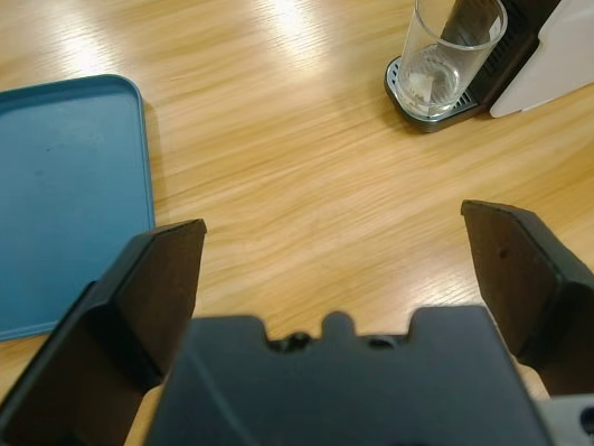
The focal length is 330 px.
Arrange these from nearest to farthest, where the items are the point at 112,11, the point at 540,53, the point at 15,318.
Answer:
1. the point at 540,53
2. the point at 15,318
3. the point at 112,11

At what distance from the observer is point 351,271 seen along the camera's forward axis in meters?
0.293

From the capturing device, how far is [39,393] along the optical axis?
0.199ft

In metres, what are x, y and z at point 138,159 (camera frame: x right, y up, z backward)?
(-0.148, 0.059, -0.331)

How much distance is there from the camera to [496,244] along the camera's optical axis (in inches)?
3.75

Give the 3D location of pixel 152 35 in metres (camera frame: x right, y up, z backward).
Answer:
(-0.154, 0.201, -0.387)

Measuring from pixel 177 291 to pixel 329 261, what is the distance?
0.205m

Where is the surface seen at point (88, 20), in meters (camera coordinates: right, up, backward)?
(-0.226, 0.219, -0.394)

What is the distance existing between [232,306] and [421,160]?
230 mm

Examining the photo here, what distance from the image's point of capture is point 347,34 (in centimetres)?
38.8

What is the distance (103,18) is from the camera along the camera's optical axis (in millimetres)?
395

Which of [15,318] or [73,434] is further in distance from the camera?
[15,318]

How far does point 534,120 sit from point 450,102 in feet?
0.398

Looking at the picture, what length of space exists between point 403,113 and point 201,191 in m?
0.209

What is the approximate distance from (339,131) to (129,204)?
0.210 metres

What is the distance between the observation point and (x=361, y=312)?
0.281 metres

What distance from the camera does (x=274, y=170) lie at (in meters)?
0.329

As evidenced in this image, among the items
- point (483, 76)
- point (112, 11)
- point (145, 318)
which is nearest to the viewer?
point (145, 318)

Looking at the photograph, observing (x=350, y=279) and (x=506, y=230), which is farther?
(x=350, y=279)

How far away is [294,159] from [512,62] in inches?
8.16

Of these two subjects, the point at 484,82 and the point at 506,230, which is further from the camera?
the point at 484,82

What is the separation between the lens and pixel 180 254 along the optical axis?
10.7cm

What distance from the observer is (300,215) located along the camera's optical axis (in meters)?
0.313
